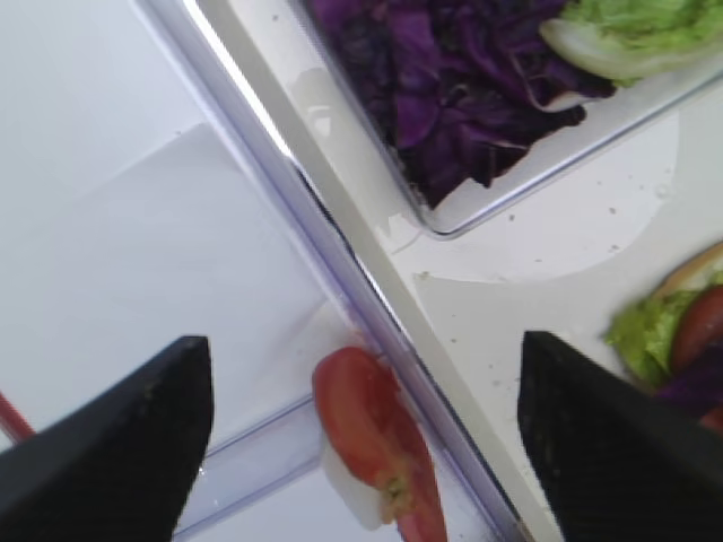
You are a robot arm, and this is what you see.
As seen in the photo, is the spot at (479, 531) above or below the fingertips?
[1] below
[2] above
[1] below
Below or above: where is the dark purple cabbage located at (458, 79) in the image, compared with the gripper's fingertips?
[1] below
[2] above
[2] above
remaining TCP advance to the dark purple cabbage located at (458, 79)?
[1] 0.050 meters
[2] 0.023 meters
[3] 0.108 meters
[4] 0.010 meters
[3] 0.108 meters
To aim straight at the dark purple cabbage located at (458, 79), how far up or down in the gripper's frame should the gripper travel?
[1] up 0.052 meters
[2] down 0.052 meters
[1] up 0.052 meters
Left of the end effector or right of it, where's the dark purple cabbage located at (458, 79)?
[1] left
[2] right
[2] right
